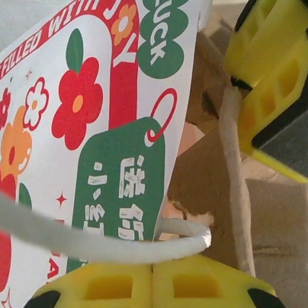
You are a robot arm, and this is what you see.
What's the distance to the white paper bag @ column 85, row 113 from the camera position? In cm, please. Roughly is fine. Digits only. 14
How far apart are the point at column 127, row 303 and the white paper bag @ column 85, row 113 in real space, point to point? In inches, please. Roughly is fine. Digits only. 4
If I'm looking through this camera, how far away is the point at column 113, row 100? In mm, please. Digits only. 123
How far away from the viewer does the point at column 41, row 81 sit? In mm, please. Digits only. 169
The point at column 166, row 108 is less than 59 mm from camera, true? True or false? false
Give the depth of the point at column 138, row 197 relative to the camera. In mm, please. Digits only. 102
